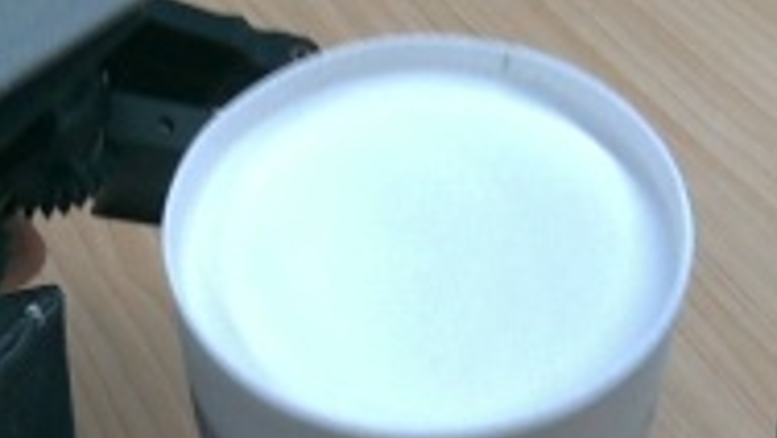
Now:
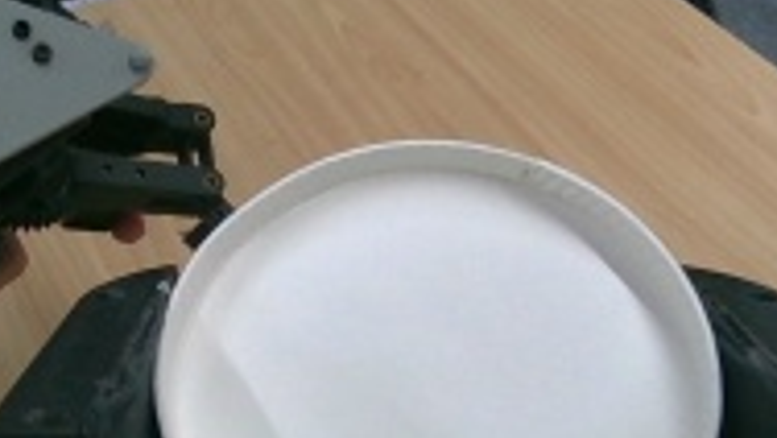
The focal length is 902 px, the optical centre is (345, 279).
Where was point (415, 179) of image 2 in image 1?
moved
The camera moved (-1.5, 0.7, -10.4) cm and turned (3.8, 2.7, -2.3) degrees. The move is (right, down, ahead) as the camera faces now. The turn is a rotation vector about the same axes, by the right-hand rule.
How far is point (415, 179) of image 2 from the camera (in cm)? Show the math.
Same point in image 1: it moved, so can't triangulate
Estimated depth ≈ 9.1 cm
